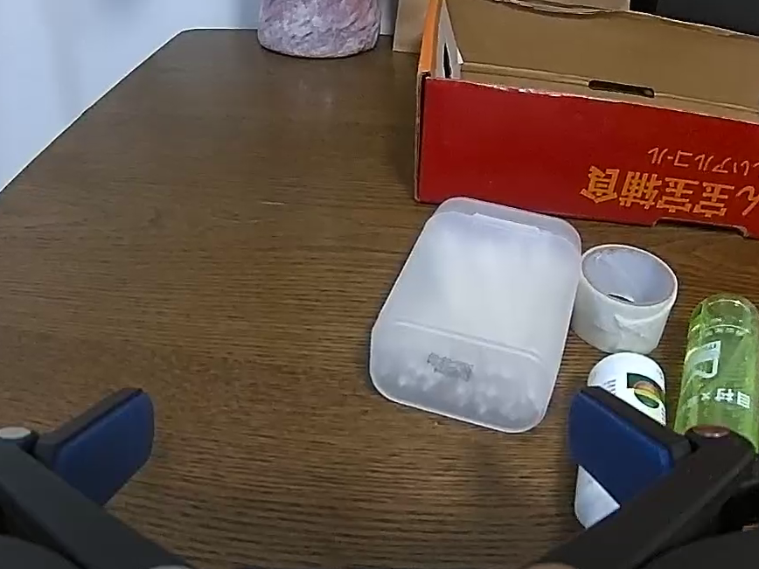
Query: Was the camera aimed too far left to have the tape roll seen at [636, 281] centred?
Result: yes
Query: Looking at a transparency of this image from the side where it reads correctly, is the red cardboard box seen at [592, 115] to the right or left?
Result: right
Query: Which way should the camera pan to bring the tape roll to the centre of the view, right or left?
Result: right
